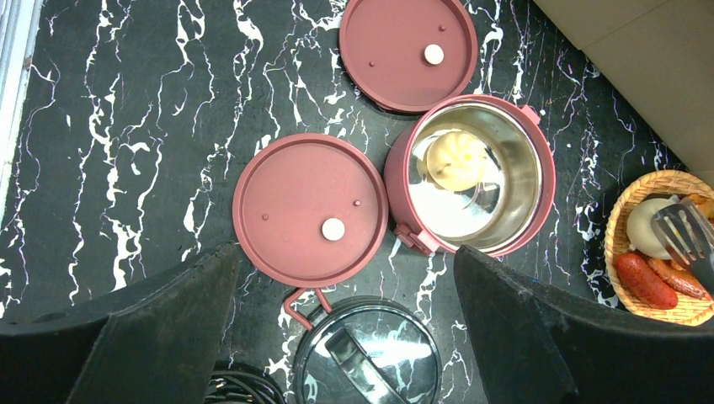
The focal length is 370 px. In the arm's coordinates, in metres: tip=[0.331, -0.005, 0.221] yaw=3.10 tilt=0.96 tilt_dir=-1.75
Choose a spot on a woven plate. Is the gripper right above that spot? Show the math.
Woven plate: at (668, 181)
Where the gripper would land: (305, 238)
Gap right in the picture ≈ 0.407 m
Gap up in the picture ≈ 0.064 m
Picture right, in the arm's axes = (cos(yaw), sin(yaw)) = (cos(3.10), sin(3.10)) = (-0.999, 0.042)
Picture up, in the arm's axes = (-sin(yaw), cos(yaw)) = (-0.042, -0.999)
Move = gap right × picture right + gap up × picture up = 0.407 × (-0.999, 0.042) + 0.064 × (-0.042, -0.999) = (-0.409, -0.047) m
New position = tip + move = (0.331, -0.005) + (-0.409, -0.047) = (-0.078, -0.052) m
Distance to move = √((-0.409)² + (-0.047)²) = 0.412 m
Lined up (within 0.02 m)? 0.412 ≥ 0.02, so no
